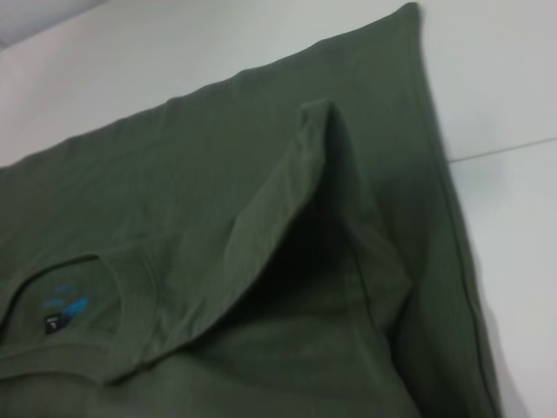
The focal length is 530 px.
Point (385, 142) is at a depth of 365 millimetres.
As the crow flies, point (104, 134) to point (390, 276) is 407 millimetres.
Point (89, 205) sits 486 millimetres from the camera.
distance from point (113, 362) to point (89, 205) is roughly 195 millimetres
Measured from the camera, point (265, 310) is 301 millimetres away.
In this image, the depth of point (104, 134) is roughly 576 millimetres.
